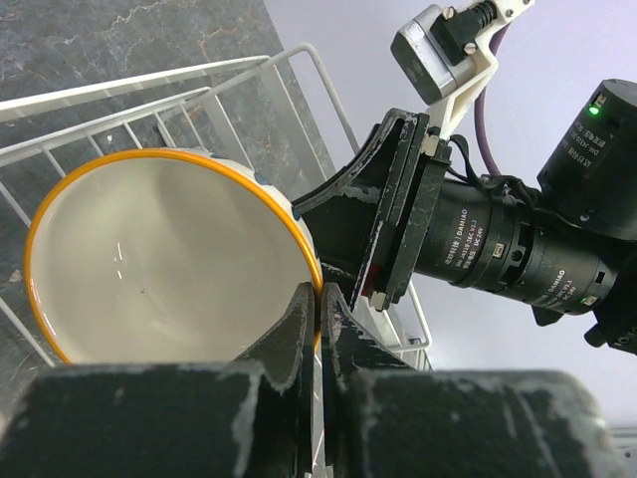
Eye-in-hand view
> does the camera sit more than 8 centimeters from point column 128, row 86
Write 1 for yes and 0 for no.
1
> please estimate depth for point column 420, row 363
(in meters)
It's roughly 0.767 meters from the lens.
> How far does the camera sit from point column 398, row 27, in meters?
That's 0.548 meters.
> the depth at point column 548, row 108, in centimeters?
It's about 54.6 centimeters away.
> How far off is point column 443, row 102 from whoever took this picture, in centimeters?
The camera is 19.1 centimeters from point column 443, row 102.
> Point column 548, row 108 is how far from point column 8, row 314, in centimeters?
About 63.3 centimeters apart.
